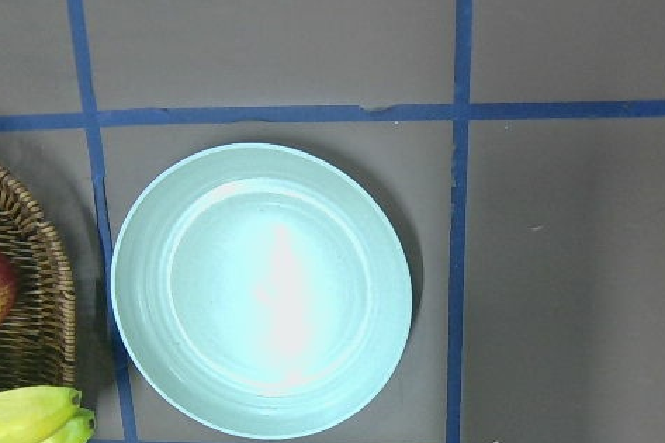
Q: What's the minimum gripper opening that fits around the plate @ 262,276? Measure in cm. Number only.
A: 19.6
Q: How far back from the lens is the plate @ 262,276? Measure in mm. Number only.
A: 442
